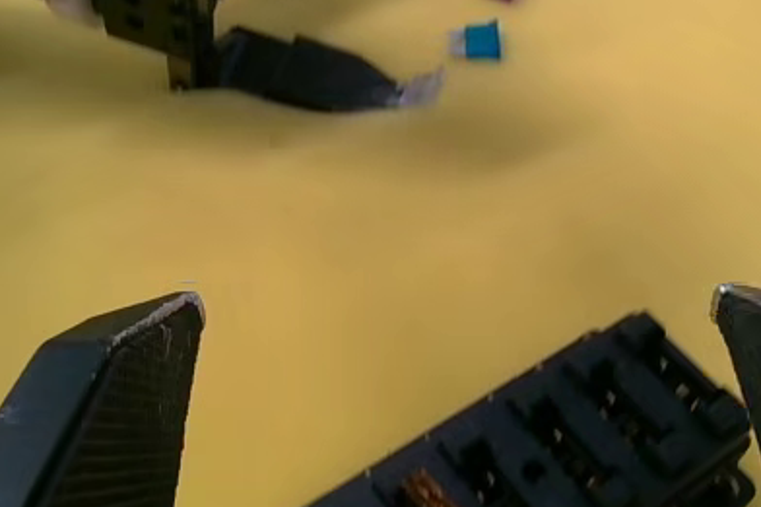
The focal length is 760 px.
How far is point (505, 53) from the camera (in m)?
0.28
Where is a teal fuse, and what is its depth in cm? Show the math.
Pixel: (476, 43)
Edges: (451, 39), (499, 39)
Apparent size = 499 − 451 = 48 px
Actual size ≈ 1.9 cm
Distance = focal length × actual size ÷ apparent size = 760 × 1.9 ÷ 48 = 30.1 cm
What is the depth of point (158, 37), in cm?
23.9
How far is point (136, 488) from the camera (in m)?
0.08
